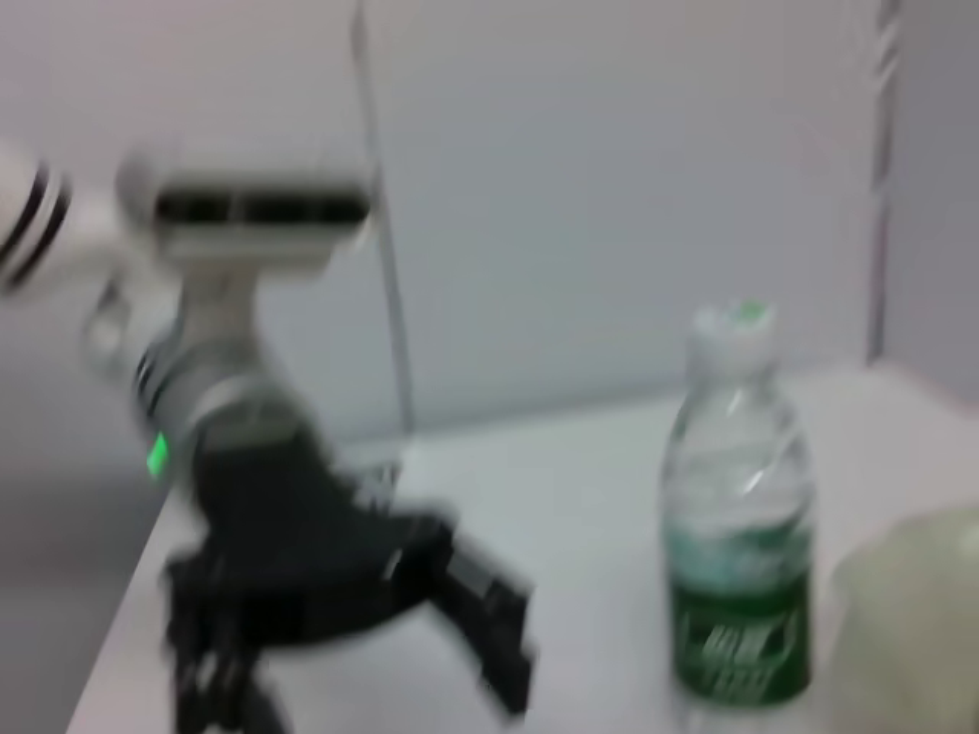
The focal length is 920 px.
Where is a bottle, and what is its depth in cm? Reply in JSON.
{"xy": [735, 535], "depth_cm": 35.7}
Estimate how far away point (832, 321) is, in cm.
81.8
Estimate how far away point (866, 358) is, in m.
0.825
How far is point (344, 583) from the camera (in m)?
0.297
